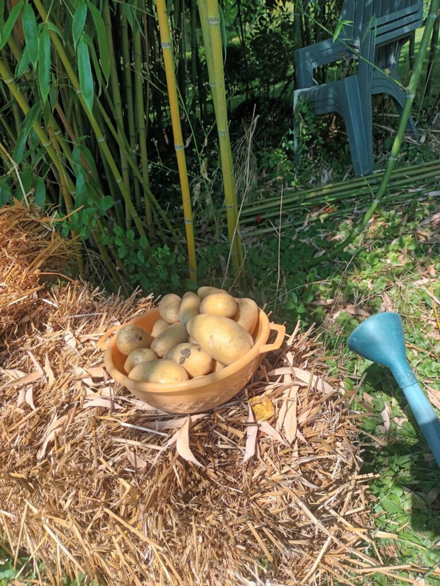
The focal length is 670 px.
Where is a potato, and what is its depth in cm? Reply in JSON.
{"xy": [220, 337], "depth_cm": 117.6}
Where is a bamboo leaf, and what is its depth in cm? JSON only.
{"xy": [85, 74], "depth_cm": 121.6}
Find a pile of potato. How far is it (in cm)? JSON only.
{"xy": [190, 337], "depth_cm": 124.8}
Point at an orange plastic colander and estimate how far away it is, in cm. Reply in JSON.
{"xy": [195, 387], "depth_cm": 114.2}
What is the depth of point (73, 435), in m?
1.27
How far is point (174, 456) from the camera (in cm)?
117.6
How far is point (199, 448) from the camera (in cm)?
119.3
